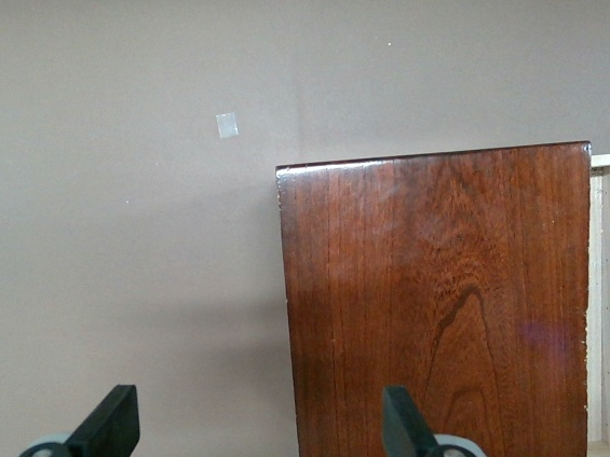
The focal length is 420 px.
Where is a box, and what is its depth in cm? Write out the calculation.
Position in the image: (437, 317)
Opposite edges: (290, 341), (584, 317)
Apparent size = √((584 - 290)² + (341 - 317)²) = 295 px
Real size ≈ 25.1 cm
Depth = focal length · real size / apparent size = 420 · 25.1 / 295 = 35.7 cm
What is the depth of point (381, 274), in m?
0.354
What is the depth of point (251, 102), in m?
0.534
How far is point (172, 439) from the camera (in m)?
0.592
